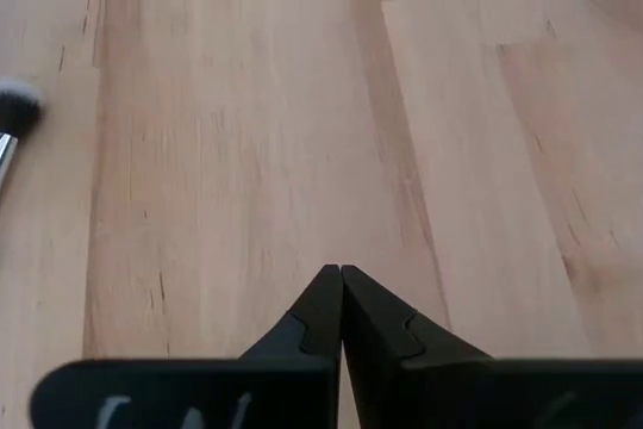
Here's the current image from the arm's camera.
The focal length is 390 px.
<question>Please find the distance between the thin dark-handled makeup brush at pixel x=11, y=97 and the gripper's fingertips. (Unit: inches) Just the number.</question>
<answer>6.8</answer>
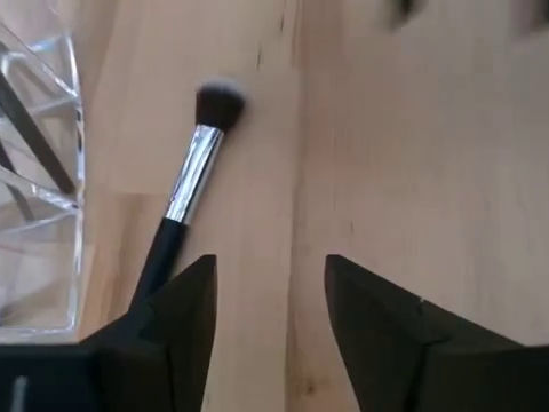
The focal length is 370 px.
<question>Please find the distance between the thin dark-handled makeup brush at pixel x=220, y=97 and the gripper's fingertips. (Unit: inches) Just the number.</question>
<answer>3.8</answer>
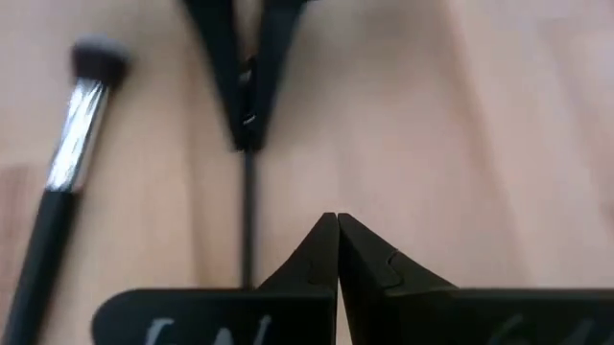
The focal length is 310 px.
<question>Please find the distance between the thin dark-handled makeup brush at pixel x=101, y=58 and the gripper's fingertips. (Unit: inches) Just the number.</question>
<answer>5.1</answer>
